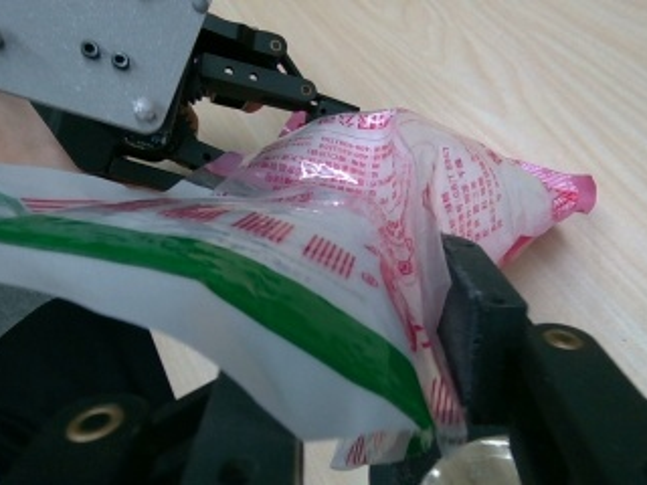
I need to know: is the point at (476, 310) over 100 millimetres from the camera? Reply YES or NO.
NO
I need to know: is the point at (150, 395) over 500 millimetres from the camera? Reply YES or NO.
NO
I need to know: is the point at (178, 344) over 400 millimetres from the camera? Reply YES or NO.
NO
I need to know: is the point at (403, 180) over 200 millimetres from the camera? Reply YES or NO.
NO
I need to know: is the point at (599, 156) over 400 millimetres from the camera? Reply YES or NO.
NO
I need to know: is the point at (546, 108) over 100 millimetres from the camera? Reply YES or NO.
YES
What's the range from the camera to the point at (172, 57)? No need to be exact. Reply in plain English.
Measured from the camera, the point at (172, 57) is 120 millimetres away.
